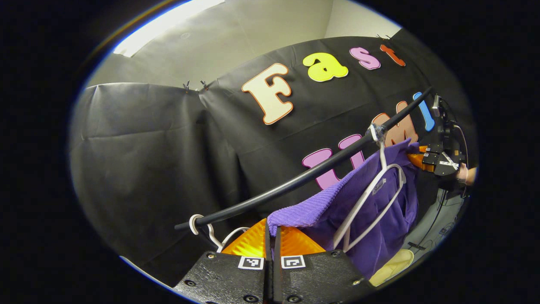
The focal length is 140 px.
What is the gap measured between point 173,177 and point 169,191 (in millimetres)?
55

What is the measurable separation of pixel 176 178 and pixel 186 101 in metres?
0.447

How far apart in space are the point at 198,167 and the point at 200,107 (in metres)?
0.384

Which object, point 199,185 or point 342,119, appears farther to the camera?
point 342,119

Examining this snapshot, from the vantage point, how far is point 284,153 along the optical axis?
0.610m

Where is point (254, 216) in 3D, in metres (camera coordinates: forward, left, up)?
(0.571, 0.074, -0.338)

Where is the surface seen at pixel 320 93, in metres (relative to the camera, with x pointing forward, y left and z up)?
(0.553, -0.230, 0.310)

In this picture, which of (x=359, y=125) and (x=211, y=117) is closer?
(x=359, y=125)

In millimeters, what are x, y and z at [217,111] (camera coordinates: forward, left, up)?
(658, 277, 241)

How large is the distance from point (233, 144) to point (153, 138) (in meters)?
0.376

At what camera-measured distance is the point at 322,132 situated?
0.570 metres

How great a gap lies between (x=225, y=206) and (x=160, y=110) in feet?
1.619

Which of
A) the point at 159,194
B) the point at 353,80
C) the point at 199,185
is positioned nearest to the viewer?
the point at 159,194

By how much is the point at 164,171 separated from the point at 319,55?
89.7 cm

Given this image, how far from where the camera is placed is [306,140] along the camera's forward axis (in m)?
0.588

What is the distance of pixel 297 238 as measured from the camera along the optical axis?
0.303ft

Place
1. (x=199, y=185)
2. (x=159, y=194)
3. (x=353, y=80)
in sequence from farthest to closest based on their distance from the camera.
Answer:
(x=353, y=80)
(x=199, y=185)
(x=159, y=194)

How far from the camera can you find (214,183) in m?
0.465

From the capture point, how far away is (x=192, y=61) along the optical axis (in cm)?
64.2

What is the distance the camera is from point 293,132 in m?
0.595

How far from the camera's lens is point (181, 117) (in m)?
0.477

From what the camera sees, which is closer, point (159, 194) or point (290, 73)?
point (159, 194)

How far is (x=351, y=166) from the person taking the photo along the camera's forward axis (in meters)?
0.580
